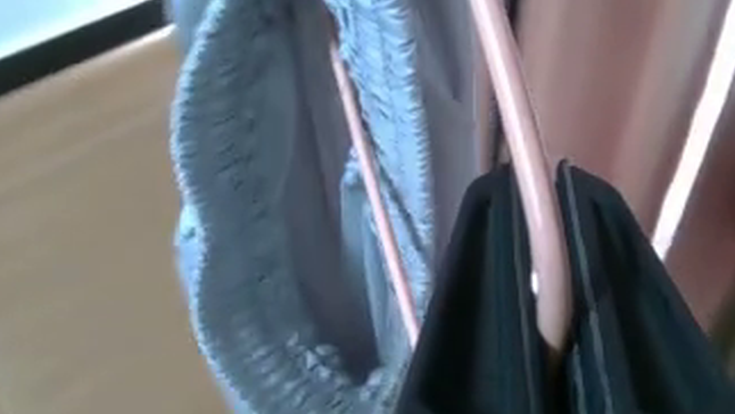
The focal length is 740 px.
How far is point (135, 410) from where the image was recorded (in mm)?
1209

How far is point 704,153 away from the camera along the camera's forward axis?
0.766 m

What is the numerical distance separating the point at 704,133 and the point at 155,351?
93.0cm

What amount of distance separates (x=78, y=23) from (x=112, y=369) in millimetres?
968

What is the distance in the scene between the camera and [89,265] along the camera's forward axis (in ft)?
4.607

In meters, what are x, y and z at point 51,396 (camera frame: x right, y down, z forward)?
(-0.492, 0.302, 1.245)

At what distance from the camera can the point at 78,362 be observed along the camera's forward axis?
50.34 inches

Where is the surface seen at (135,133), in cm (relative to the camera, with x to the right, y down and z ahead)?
(-46.5, -15.0, 160.3)

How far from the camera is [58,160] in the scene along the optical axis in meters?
1.585

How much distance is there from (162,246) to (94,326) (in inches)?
7.16

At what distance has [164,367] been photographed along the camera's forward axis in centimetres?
124.9

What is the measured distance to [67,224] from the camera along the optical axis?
1.475 metres

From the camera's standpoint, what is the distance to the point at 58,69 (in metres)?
1.790

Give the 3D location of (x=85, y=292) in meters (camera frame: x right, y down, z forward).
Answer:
(-0.482, 0.150, 1.368)

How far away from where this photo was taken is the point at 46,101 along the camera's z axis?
1706mm

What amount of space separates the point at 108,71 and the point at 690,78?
1.361 meters
